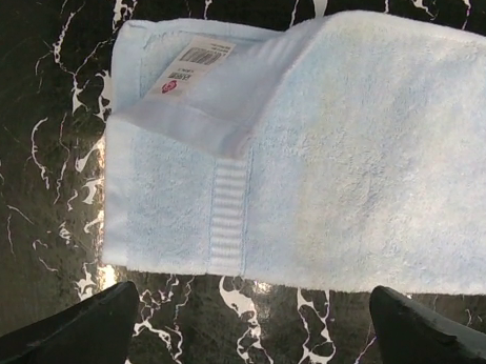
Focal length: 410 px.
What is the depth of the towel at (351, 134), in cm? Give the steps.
Actual size: about 16.9 cm
Edge pixels: (347, 290), (355, 12)
Size in pixels = sqrt((355 - 347)^2 + (290 - 12)^2) = 278 px
Depth = focal length * actual size / size in pixels = 410 * 16.9 / 278 = 24.9 cm
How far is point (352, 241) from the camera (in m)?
0.27
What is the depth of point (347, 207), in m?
0.27
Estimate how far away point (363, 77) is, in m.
0.25
